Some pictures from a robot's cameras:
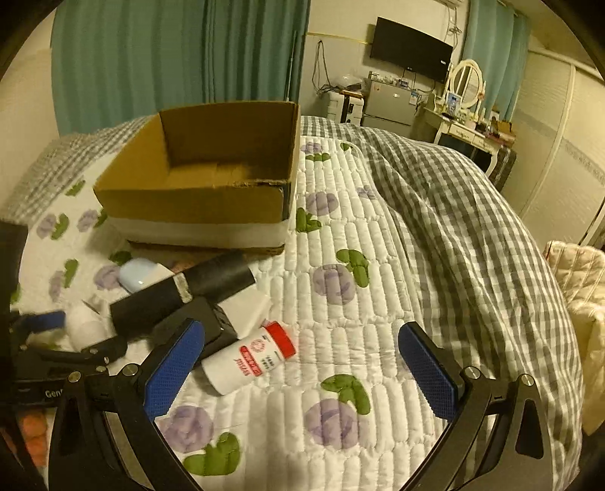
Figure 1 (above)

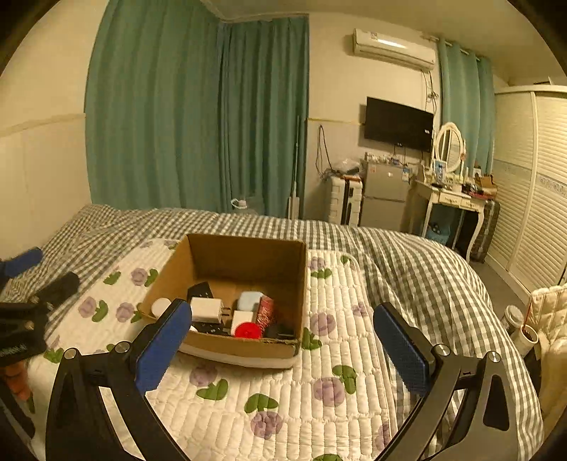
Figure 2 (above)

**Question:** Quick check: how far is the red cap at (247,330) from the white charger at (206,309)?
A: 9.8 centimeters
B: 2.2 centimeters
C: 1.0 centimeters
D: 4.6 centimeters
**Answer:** A

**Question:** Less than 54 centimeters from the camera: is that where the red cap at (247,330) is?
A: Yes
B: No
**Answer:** A

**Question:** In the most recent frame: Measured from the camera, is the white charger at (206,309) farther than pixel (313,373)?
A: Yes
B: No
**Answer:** A

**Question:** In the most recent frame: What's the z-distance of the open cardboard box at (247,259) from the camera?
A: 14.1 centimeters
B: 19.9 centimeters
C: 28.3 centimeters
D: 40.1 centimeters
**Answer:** D

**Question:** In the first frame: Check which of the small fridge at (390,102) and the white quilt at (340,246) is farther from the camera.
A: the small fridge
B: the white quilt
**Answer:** A

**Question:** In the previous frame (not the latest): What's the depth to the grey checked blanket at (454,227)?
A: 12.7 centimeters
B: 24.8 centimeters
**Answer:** B

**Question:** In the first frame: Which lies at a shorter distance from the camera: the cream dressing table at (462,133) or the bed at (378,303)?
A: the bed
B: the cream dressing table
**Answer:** A

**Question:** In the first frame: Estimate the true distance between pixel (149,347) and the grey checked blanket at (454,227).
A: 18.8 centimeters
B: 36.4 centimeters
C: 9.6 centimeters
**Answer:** B

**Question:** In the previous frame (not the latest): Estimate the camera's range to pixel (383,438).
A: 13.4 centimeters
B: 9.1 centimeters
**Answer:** A

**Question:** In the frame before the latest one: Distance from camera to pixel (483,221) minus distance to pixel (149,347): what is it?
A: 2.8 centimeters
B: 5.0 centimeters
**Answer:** B

